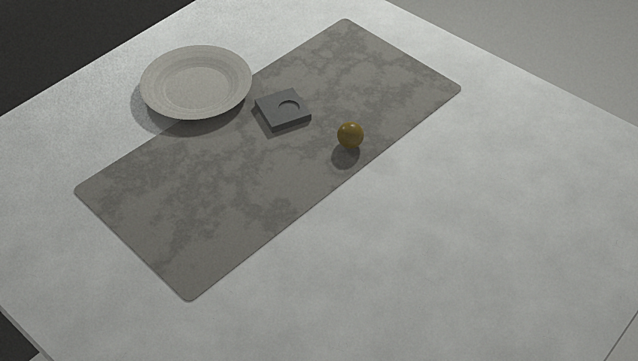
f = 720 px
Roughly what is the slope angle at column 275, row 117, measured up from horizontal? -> 0°
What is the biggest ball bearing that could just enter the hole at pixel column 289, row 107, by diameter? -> 3 cm
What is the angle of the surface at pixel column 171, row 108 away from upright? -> 67°
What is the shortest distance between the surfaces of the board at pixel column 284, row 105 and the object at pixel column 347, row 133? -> 6 cm
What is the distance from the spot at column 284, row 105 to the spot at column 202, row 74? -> 16 cm
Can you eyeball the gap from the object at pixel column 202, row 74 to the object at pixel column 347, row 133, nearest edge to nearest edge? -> 16 cm
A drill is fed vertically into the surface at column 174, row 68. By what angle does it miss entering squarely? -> 24°
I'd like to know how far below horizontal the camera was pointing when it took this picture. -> 49°
